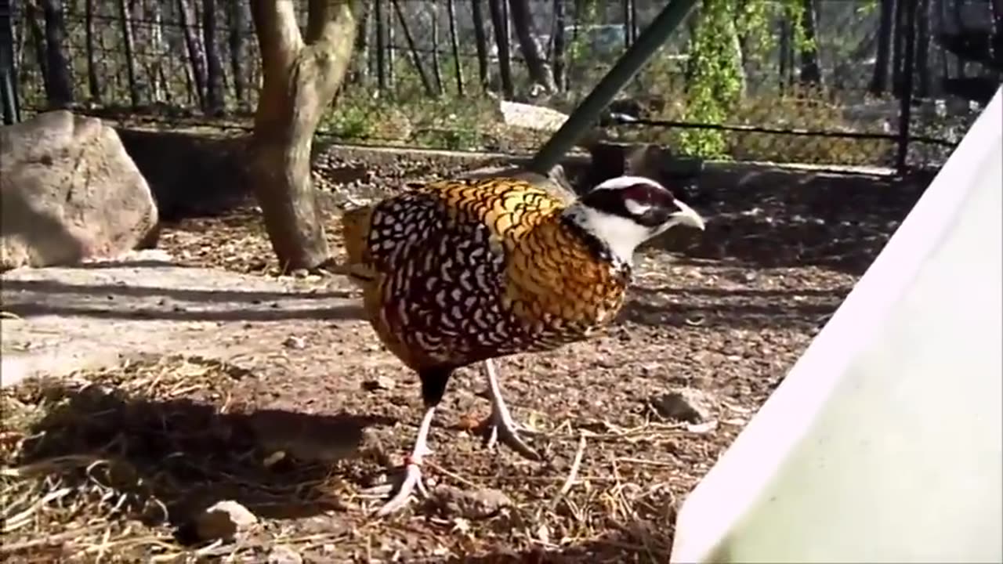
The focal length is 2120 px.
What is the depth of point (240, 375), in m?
2.06
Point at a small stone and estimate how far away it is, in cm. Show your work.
Position in the image: (469, 502)
Endpoints: (432, 499), (511, 504)
Size in the image = √((511 − 432)² + (504 − 499)²) = 79 px
Real size ≈ 6.8 cm
Depth = focal length × real size / size in the image = 2120 × 6.8 / 79 = 182.5 cm
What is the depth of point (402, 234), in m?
1.88
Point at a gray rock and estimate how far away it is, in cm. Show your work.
Position in the image: (684, 406)
Endpoints: (651, 403), (712, 406)
Size in the image = √((712 − 651)² + (406 − 403)²) = 61 px
Real size ≈ 5.8 cm
Depth = focal length × real size / size in the image = 2120 × 5.8 / 61 = 201.6 cm
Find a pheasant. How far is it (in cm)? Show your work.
Position in the image: (494, 278)
Endpoints: (377, 332), (672, 197)
Size in the image = √((672 − 377)² + (332 − 197)²) = 324 px
Real size ≈ 27.7 cm
Depth = focal length × real size / size in the image = 2120 × 27.7 / 324 = 181.2 cm
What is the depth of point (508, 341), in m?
1.80
